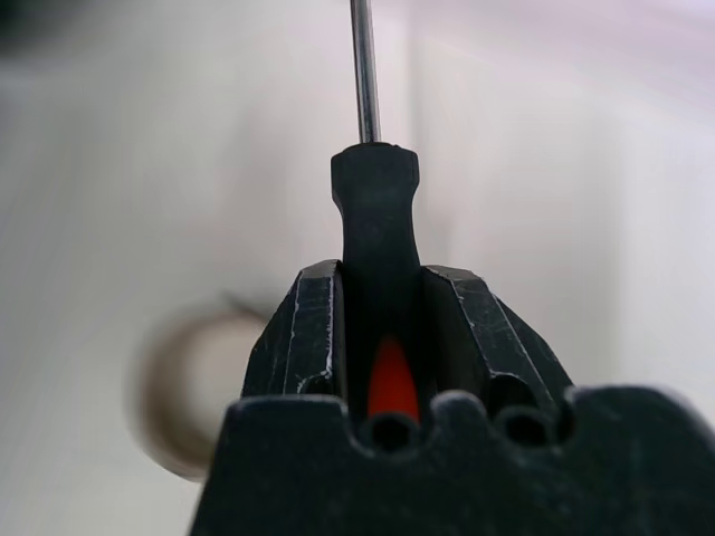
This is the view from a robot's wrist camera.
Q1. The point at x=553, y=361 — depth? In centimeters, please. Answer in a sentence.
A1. Along the camera's viewing axis, the point at x=553, y=361 is 6.6 cm out.

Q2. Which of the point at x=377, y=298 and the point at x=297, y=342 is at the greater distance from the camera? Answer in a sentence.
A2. Out of the point at x=377, y=298 and the point at x=297, y=342, the one further from the camera is the point at x=377, y=298.

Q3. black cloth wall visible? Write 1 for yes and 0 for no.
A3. 0

